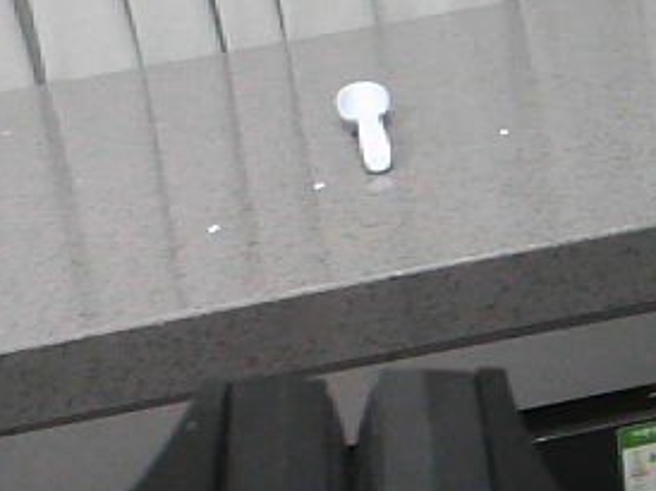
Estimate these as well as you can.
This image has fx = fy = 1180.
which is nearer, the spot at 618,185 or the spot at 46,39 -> the spot at 618,185
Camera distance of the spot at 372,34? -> 111.9 cm
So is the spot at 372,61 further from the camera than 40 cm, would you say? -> yep
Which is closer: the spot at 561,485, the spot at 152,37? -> the spot at 561,485
